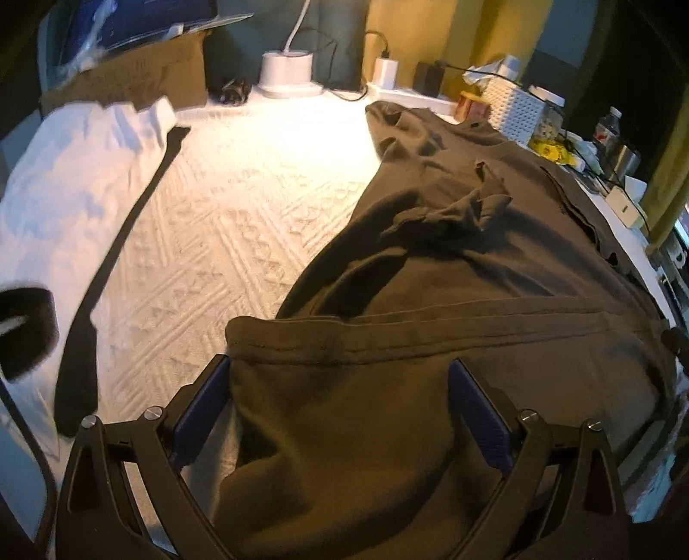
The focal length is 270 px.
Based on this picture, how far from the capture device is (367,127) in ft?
0.94

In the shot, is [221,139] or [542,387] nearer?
[542,387]

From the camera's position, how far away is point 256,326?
0.11 m

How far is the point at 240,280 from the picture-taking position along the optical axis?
0.14 m

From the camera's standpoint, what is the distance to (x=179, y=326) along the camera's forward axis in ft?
0.39

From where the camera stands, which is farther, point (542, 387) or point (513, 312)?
point (513, 312)

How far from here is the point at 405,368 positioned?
0.12 m

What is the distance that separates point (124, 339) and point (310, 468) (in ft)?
0.38

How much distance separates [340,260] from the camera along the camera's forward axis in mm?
140

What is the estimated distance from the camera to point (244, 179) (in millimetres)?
193

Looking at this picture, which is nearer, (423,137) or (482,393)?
(482,393)

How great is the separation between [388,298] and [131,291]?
0.15 m

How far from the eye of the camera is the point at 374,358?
120mm

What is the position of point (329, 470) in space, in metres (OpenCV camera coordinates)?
(-0.006, 0.075, 0.088)

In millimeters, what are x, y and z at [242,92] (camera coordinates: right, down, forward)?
(-145, -278, 289)

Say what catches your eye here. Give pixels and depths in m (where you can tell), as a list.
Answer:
- black strap [112, 258]
- dark brown T-shirt [452, 275]: 0.157 m
- white-covered table [241, 224]: 0.164 m

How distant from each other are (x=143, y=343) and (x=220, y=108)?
352 mm

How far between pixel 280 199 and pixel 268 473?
0.17 m
